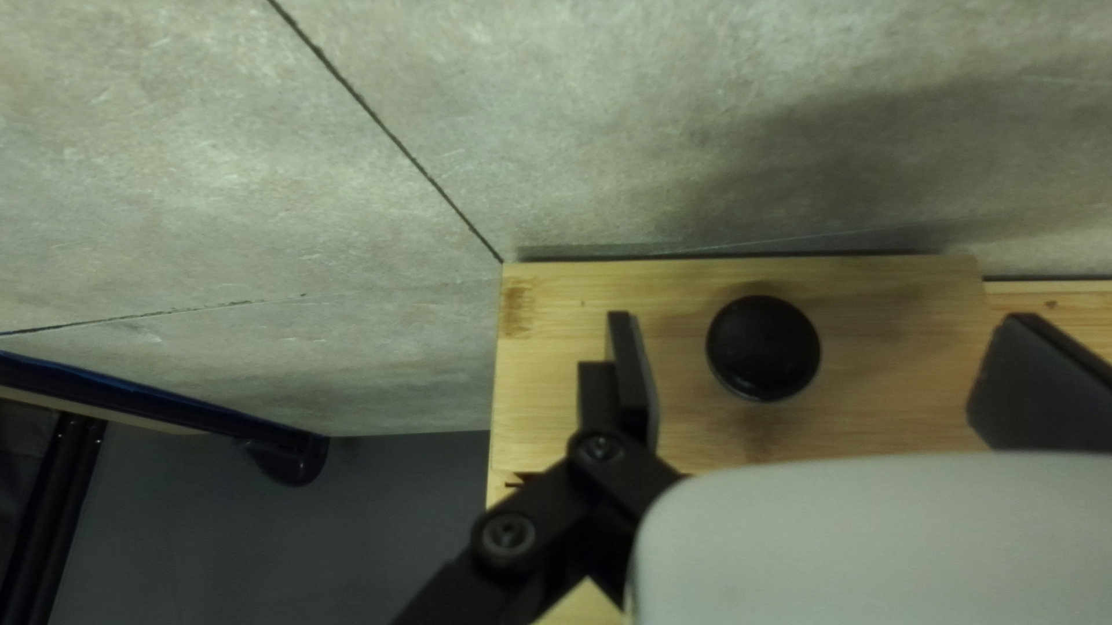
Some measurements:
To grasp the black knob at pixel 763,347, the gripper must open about 3 cm.
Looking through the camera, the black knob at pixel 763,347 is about 19 cm away.
